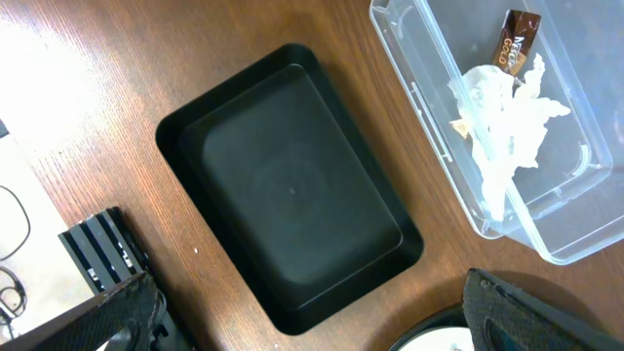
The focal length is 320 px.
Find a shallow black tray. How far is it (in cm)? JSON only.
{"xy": [263, 146], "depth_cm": 36.4}
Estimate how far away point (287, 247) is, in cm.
37.3
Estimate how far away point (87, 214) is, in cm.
35.8
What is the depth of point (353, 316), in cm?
38.4
